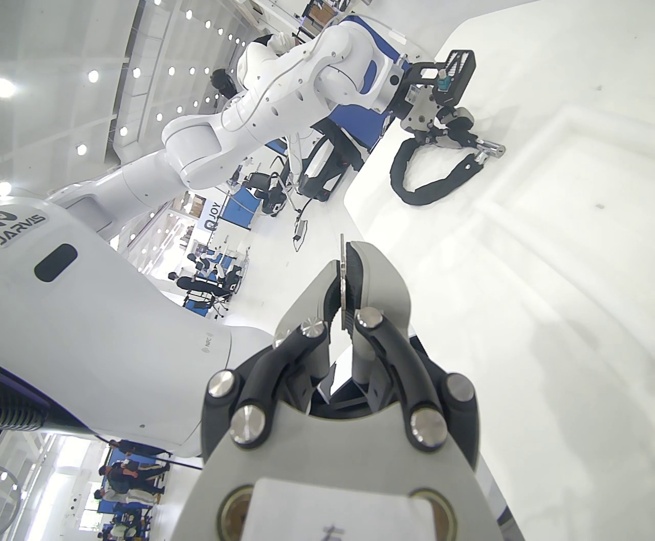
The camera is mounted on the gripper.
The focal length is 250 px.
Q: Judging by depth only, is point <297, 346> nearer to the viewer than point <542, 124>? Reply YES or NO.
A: YES
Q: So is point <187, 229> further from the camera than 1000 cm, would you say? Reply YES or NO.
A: NO
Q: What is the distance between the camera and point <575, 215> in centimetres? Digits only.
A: 26.3
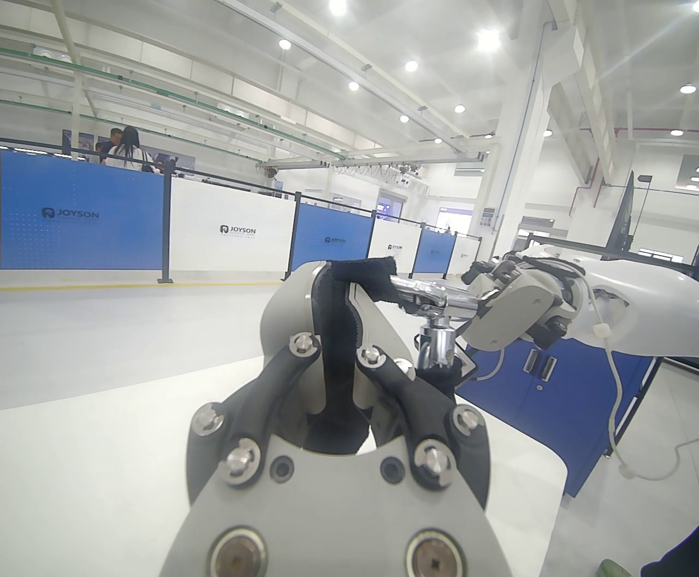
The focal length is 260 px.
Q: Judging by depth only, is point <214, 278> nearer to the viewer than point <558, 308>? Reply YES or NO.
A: NO
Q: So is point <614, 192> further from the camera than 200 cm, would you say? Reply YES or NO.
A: YES
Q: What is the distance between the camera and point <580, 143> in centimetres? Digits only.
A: 496.6
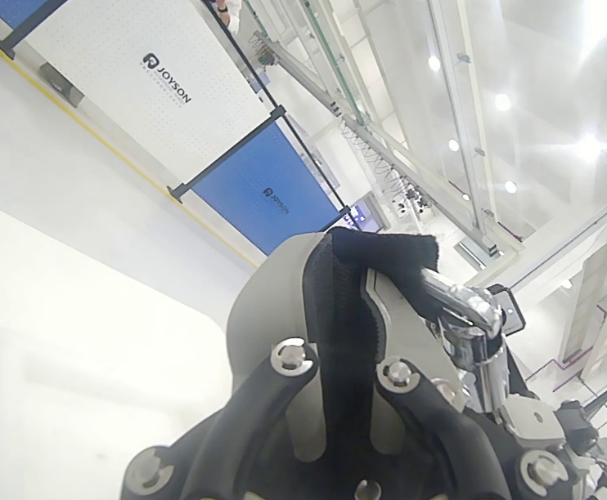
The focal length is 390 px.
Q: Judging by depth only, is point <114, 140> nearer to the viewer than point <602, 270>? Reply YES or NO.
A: YES
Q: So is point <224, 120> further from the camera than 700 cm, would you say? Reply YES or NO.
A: NO
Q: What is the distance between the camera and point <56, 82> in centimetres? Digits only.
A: 282.8
